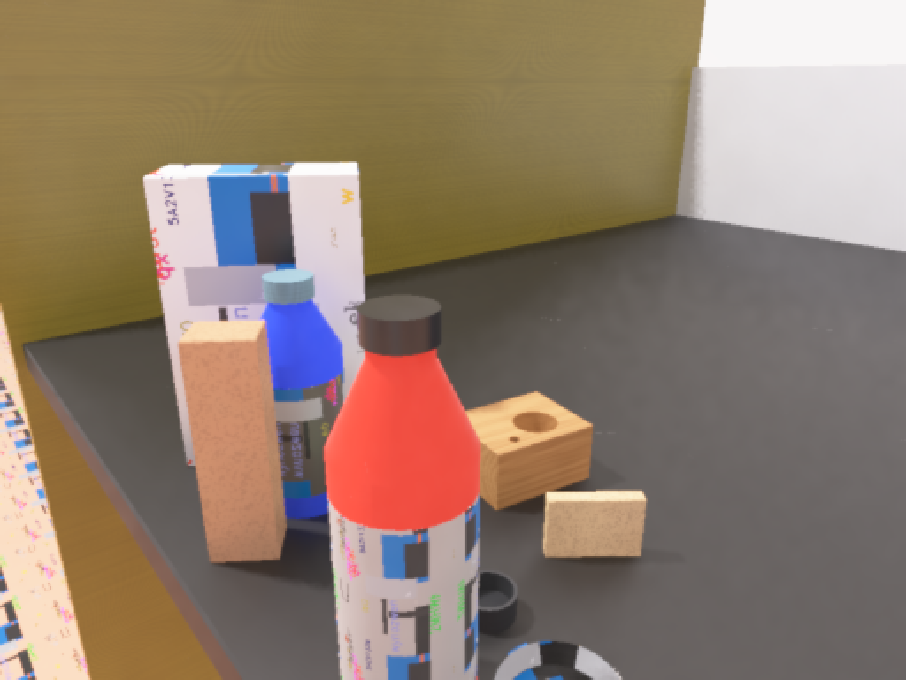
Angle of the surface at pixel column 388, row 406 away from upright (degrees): 25
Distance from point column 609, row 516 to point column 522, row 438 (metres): 0.081
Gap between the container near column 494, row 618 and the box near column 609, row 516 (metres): 0.041
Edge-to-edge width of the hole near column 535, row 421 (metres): 0.031
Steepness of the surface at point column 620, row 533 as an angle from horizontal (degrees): 90
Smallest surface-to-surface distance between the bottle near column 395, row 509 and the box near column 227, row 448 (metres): 0.093
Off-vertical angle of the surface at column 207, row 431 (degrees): 0
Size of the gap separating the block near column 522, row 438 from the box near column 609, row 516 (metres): 0.046
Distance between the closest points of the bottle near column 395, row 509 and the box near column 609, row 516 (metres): 0.089
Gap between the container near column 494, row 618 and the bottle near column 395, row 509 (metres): 0.018
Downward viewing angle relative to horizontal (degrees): 21
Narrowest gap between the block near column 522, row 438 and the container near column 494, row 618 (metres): 0.077
